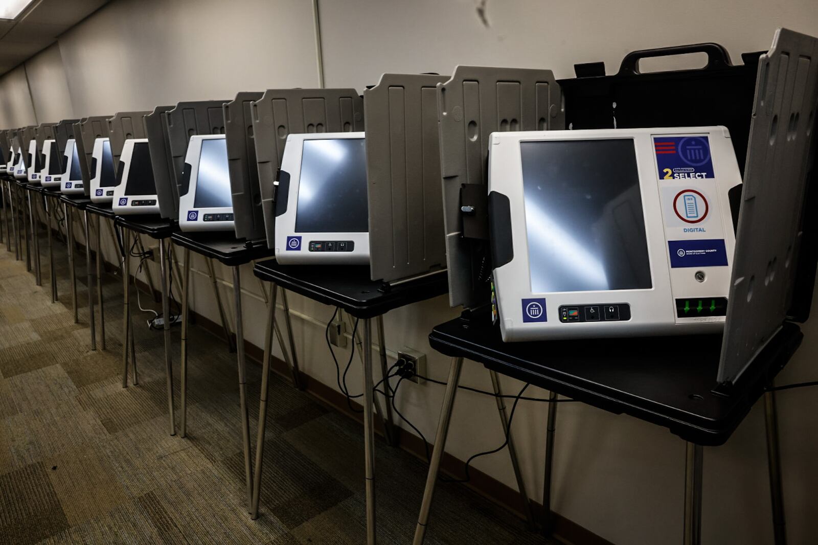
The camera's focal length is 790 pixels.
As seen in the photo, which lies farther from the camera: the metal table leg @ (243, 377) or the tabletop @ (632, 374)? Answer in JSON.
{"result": "metal table leg"}
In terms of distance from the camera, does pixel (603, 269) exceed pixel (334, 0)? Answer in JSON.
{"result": false}
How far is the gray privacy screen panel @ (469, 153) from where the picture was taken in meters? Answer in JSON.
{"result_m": 1.52}
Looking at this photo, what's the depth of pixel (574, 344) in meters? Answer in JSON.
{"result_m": 1.40}
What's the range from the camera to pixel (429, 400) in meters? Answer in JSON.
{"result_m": 2.53}
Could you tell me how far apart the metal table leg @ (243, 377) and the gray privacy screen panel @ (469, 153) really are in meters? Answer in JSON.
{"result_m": 1.12}
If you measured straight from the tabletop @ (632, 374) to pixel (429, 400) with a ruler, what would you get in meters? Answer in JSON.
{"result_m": 1.31}
